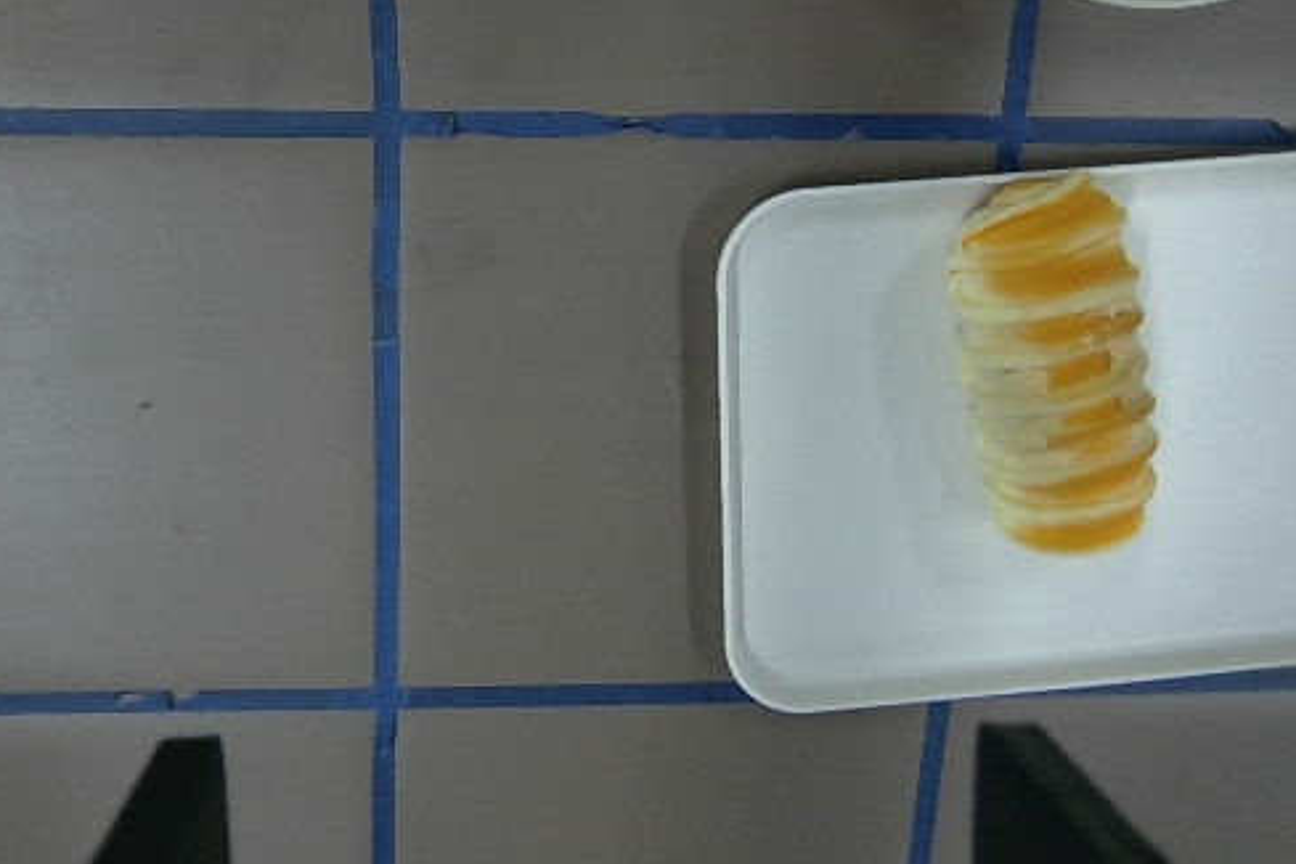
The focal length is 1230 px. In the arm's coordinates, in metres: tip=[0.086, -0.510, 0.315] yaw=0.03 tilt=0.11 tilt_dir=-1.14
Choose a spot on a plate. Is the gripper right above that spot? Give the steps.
Plate: at (875, 584)
Spot straight below the gripper: (497, 303)
Gap right in the picture ≈ 0.157 m
Gap up in the picture ≈ -0.126 m
Picture right, in the arm's axes = (cos(yaw), sin(yaw)) = (cos(0.03), sin(0.03)) = (1.000, 0.030)
Picture up, in the arm's axes = (-sin(yaw), cos(yaw)) = (-0.030, 1.000)
Move = gap right · picture right + gap up · picture up = 0.157 · (1.000, 0.030) + (-0.126) · (-0.030, 1.000) = (0.161, -0.121) m
New position = tip + move = (0.086, -0.510) + (0.161, -0.121) = (0.247, -0.631) m
Distance to move = √(0.161² + (-0.121)²) = 0.201 m
Lined up (within 0.02 m)? 0.201 ≥ 0.02, so no
